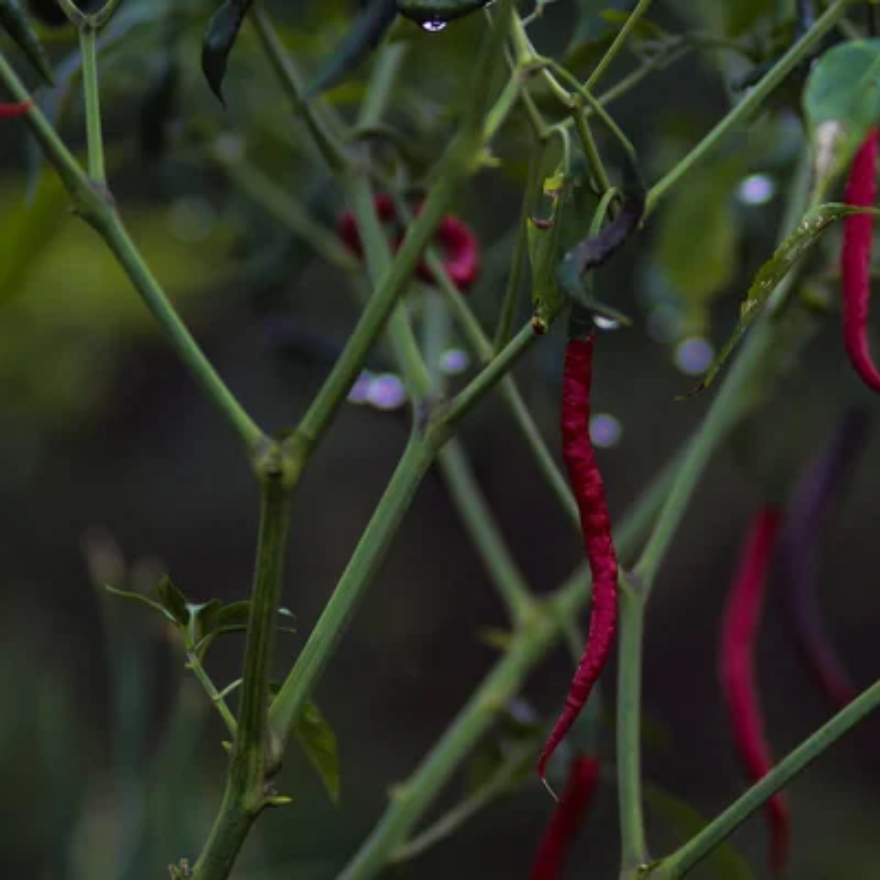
Question: the green stem at pixel (381,535), width
(in cm)
Answer: 0.6 cm

Question: So how long's the red chili pepper at pixel (590,531) (cm)?
Answer: 11.1 cm

Question: How long is the green stem at pixel (381,535) please (cm)?
Answer: 11.8 cm

Question: Say the depth of the green stem at pixel (381,535). (in cm)
Answer: 62.0 cm

Question: Please tell me the depth of the blurred green leaf at pixel (777,276) as seen from the camera. (in cm)
Answer: 58.8 cm

